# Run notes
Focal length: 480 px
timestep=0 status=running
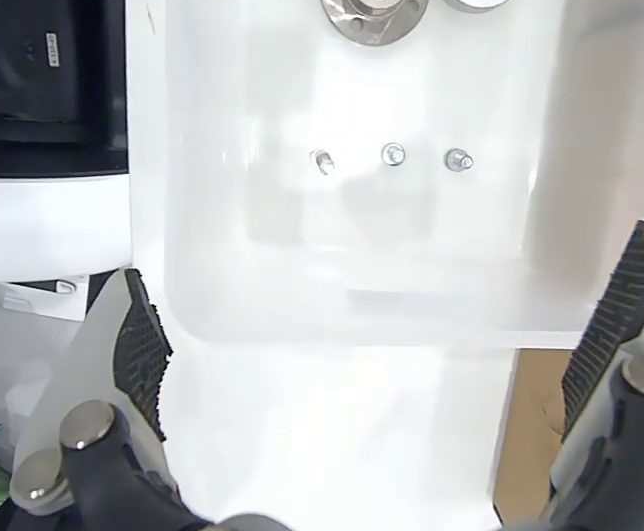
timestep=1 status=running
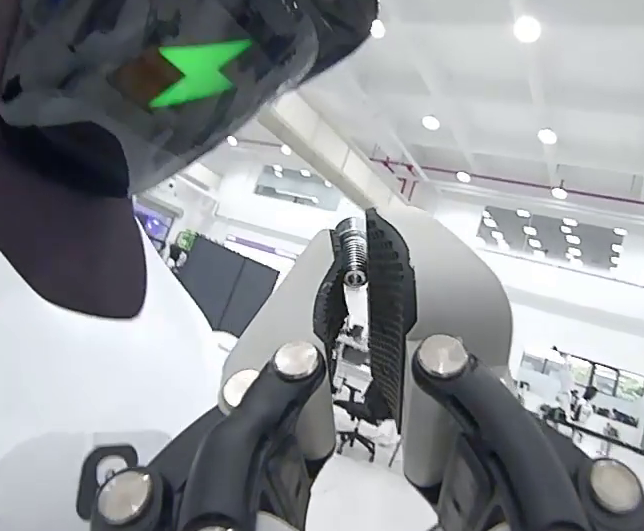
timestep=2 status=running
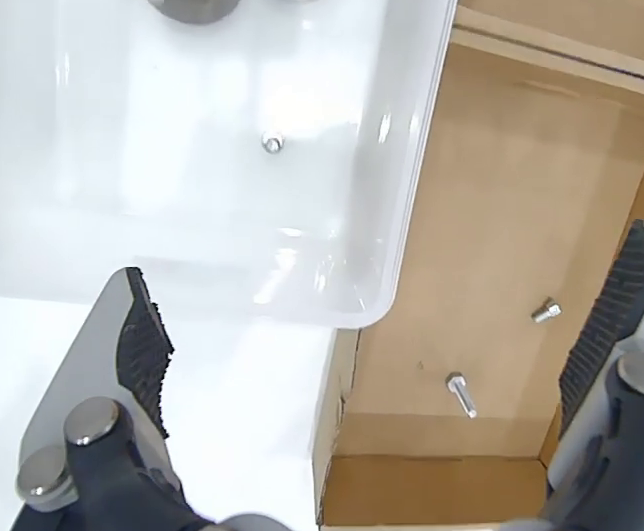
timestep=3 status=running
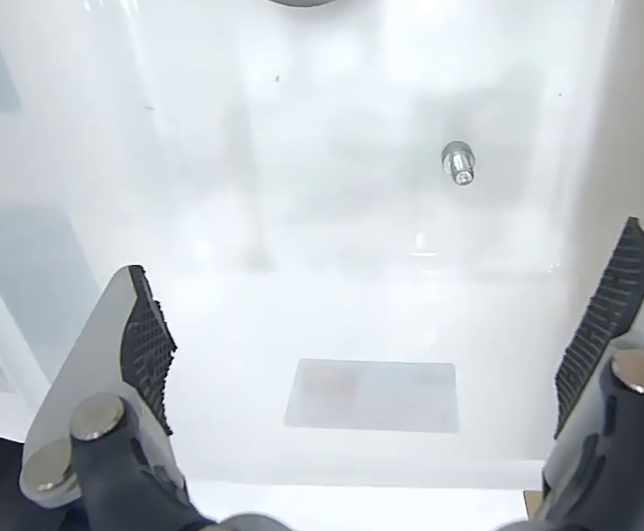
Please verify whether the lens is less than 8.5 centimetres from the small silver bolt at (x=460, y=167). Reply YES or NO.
NO
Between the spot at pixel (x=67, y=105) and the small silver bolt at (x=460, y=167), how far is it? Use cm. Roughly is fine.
13 centimetres
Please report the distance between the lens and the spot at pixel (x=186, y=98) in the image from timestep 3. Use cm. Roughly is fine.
19 centimetres
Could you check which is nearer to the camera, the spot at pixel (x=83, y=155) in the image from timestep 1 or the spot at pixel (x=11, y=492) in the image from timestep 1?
the spot at pixel (x=11, y=492) in the image from timestep 1
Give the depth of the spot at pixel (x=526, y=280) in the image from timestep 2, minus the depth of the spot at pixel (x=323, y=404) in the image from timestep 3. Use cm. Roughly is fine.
17 centimetres
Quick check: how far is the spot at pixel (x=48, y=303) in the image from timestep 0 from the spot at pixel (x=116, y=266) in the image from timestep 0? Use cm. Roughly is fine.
32 centimetres
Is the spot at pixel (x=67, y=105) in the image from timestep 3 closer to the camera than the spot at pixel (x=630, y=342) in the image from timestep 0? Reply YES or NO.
NO
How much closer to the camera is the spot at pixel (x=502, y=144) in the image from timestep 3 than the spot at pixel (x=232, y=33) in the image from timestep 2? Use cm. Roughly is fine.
10 centimetres
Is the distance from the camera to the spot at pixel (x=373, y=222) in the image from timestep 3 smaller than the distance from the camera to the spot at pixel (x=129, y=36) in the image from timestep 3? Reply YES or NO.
NO
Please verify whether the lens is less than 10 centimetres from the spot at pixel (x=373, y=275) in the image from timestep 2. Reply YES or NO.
NO
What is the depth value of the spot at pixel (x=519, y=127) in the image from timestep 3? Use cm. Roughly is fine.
17 centimetres
